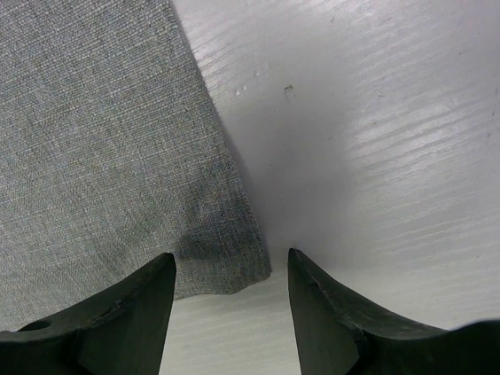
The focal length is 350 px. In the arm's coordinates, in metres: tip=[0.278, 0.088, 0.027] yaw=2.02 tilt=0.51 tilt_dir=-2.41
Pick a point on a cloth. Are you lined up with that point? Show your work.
Cloth: at (96, 167)
Spot straight below the gripper: (232, 255)
Gap right in the picture ~ -0.056 m
Gap up in the picture ~ 0.038 m
Picture right, in the arm's axes = (cos(yaw), sin(yaw)) = (cos(2.02), sin(2.02)) = (-0.434, 0.901)
Picture up, in the arm's axes = (-sin(yaw), cos(yaw)) = (-0.901, -0.434)
Move = gap right * picture right + gap up * picture up = -0.056 * (-0.434, 0.901) + 0.038 * (-0.901, -0.434) = (-0.010, -0.067) m
Goal = tip + move = (0.278, 0.088) + (-0.010, -0.067) = (0.268, 0.021) m
Length of the move = sqrt((-0.010)**2 + (-0.067)**2) = 0.068 m
Lined up (within 0.02 m)? 0.068 >= 0.02, so no
